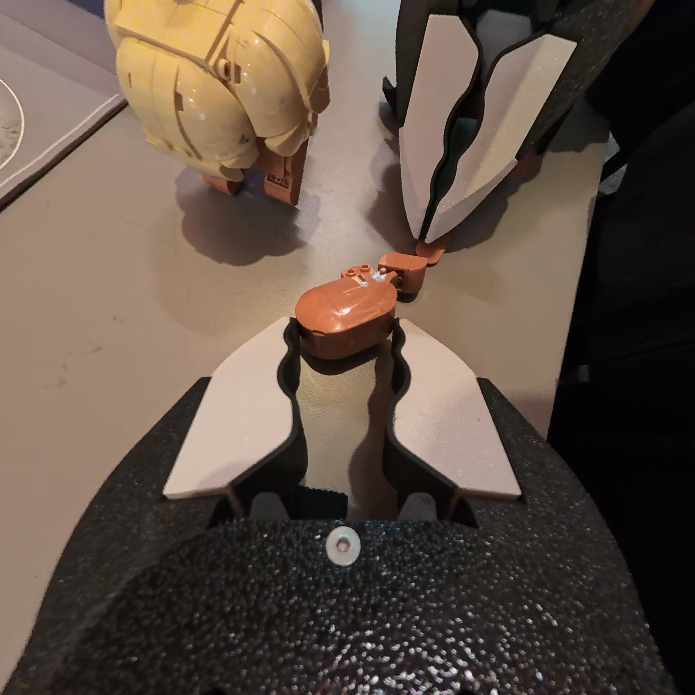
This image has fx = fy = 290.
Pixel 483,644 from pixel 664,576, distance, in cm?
13.7 centimetres

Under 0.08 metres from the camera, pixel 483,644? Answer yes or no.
yes

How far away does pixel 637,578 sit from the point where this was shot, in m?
0.121 metres

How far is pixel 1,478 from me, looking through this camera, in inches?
4.6 inches

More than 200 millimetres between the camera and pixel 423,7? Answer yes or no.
no

